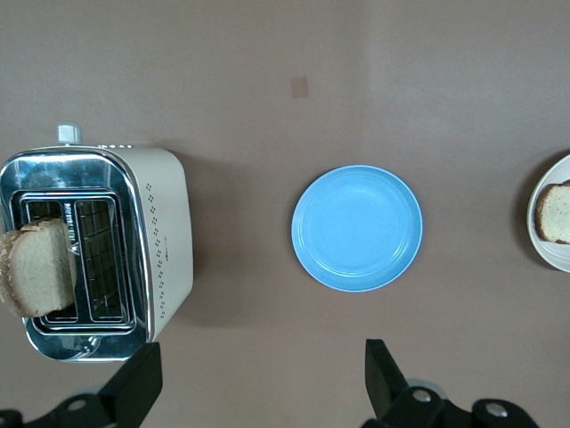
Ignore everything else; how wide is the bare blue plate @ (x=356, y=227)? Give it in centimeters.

The bare blue plate @ (x=356, y=227): about 19.9 cm.

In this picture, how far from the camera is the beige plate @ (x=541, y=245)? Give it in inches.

The depth is 20.9 in.

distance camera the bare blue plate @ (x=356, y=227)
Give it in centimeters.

Close to 54.0 cm.

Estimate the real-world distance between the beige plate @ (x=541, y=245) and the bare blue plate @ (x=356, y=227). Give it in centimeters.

Roughly 28.6 cm in a straight line.

